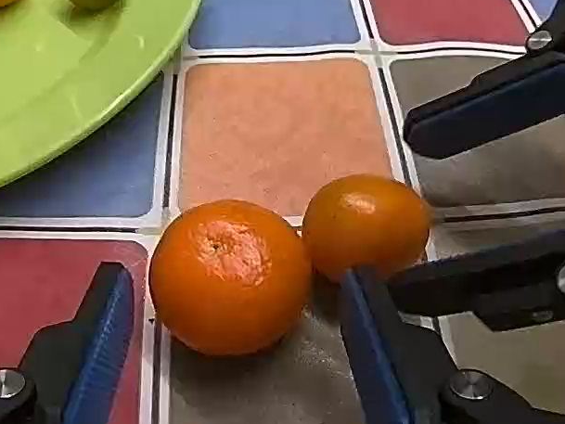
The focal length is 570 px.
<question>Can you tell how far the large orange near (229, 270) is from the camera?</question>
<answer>approximately 0.127 m</answer>
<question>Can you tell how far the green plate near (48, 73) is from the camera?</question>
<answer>approximately 0.214 m</answer>
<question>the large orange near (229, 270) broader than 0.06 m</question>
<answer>no</answer>
